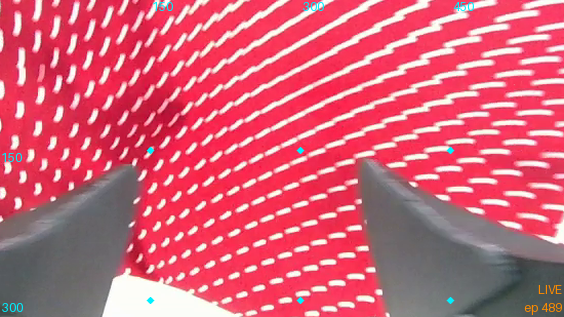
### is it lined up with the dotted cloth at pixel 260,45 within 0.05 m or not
yes

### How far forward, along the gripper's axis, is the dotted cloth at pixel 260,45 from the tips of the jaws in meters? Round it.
0.10 m

